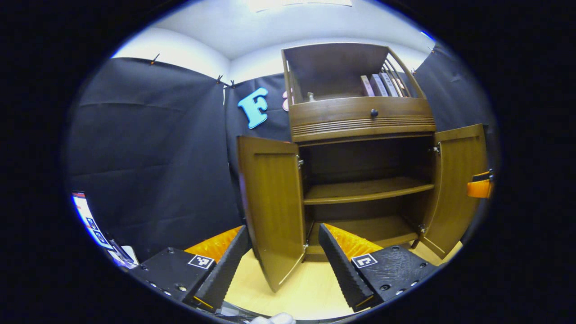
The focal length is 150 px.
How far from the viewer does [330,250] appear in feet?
0.324

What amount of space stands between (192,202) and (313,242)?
678 millimetres

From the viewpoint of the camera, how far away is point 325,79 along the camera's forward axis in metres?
0.733

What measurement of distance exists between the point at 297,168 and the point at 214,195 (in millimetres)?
644

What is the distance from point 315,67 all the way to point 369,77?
312 mm

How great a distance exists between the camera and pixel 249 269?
1.484 feet

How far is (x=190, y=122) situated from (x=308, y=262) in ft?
3.497

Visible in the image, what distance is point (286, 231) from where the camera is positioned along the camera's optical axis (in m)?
0.343

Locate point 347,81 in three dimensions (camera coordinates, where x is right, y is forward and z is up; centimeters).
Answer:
(37.6, 69.0, 57.4)

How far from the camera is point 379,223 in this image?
1.953 ft

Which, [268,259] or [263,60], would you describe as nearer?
[268,259]

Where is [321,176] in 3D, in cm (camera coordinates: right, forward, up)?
(19.3, 76.6, -7.5)

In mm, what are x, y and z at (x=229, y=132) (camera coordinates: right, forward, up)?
(-425, 992, 267)

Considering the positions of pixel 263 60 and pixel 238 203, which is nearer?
pixel 238 203

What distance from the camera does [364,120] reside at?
0.380 metres

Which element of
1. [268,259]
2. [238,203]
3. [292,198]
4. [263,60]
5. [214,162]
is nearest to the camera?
[268,259]

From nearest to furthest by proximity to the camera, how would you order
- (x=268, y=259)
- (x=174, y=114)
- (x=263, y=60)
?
(x=268, y=259) < (x=174, y=114) < (x=263, y=60)

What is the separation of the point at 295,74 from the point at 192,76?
0.740 meters

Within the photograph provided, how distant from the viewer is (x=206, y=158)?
800 millimetres

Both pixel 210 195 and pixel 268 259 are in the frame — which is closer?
pixel 268 259

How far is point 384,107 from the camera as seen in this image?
35.5 centimetres

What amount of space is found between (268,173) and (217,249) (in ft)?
0.678

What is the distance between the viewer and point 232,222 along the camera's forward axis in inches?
34.50
